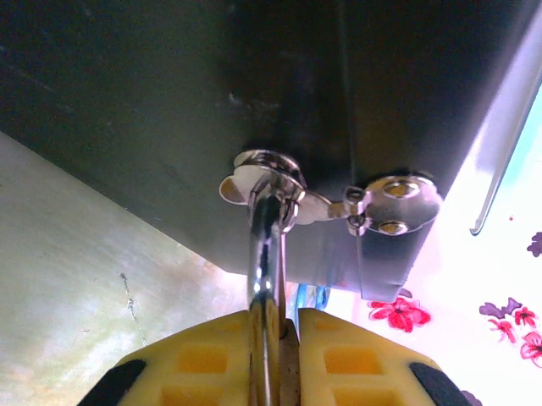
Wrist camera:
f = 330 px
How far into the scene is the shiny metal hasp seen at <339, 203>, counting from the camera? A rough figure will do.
Around 0.07 meters.
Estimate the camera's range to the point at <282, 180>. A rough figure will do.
Maybe 0.06 meters.
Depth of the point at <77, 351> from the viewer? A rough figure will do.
Its depth is about 0.10 meters.
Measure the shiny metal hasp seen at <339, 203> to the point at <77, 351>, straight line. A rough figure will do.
Close to 0.09 meters.
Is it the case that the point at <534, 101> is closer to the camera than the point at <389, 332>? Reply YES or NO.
YES
